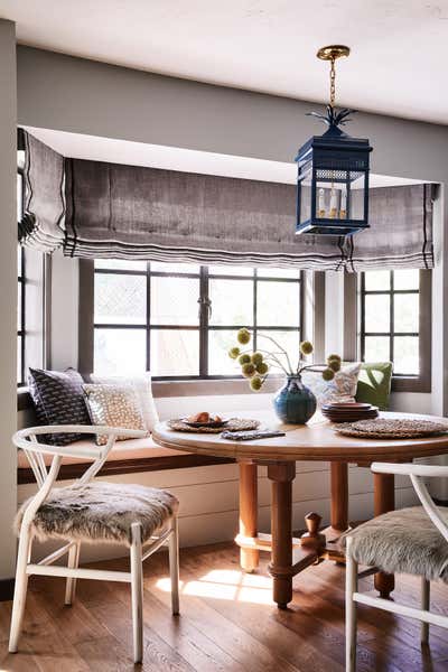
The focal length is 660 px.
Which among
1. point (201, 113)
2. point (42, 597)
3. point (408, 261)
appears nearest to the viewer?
point (42, 597)

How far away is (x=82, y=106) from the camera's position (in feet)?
11.4

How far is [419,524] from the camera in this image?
2.22 meters

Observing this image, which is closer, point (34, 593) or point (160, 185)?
point (34, 593)

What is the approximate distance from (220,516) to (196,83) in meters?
2.49

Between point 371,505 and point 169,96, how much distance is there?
2820 mm

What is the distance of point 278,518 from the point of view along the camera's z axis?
9.43 feet

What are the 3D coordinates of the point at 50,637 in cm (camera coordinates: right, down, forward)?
(-67, 117, 254)

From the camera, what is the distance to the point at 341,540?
8.06 feet

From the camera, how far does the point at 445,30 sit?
309 cm

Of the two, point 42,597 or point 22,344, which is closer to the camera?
point 42,597

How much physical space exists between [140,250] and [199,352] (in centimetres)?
82

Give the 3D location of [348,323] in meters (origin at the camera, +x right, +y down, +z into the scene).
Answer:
(0.92, -0.10, 4.84)

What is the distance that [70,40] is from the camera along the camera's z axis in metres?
3.24

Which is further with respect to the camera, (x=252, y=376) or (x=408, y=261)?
(x=408, y=261)

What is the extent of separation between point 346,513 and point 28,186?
7.95ft

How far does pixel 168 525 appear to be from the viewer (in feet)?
8.81

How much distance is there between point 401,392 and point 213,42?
2.70 m

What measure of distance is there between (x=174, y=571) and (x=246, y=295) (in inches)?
93.9

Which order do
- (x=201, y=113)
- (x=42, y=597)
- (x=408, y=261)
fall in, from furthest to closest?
(x=408, y=261) > (x=201, y=113) > (x=42, y=597)

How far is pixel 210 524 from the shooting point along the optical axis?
376 cm

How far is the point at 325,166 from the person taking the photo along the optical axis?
9.48 ft

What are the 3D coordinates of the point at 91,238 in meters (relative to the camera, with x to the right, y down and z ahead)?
(-0.82, -0.60, 4.04)
